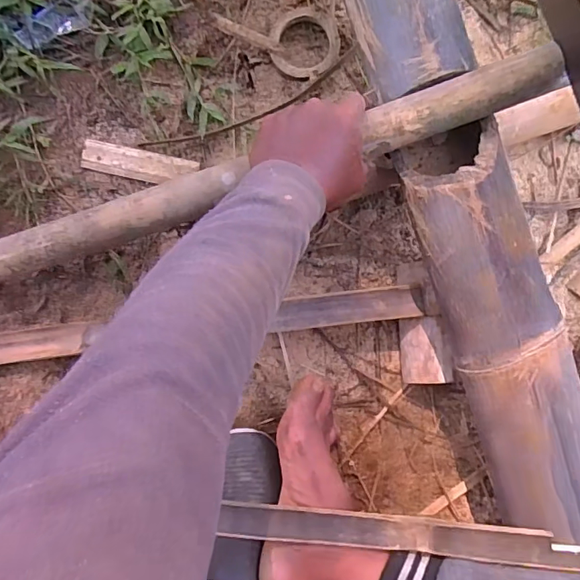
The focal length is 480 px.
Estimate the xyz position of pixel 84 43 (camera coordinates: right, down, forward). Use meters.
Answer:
(-0.253, -0.302, 0.592)

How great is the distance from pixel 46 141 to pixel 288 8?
336mm

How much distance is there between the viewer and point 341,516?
439 mm

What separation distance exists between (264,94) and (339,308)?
280 millimetres

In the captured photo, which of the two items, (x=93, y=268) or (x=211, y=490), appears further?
(x=93, y=268)

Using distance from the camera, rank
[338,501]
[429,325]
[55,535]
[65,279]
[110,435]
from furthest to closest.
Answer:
[65,279] > [429,325] > [338,501] > [110,435] > [55,535]

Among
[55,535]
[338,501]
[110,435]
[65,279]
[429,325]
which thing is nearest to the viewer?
[55,535]

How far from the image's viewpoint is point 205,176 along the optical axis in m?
0.455

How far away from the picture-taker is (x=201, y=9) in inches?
23.20

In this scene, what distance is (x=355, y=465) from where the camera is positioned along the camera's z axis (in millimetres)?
541

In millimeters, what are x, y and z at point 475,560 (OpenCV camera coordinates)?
(158, 231, 413)

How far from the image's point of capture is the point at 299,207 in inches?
14.40

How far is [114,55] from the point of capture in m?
0.594

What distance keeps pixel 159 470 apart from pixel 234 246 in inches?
5.92

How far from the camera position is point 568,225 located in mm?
558

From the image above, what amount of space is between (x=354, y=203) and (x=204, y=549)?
1.440ft

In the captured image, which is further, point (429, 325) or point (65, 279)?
point (65, 279)

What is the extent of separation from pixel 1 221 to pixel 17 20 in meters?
0.246

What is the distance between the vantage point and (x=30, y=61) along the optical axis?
0.566 m

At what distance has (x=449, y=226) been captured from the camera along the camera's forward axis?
1.394 ft

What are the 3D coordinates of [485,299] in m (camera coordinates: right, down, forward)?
(0.169, 0.008, 0.419)

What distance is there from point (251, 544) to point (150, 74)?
54.0 centimetres
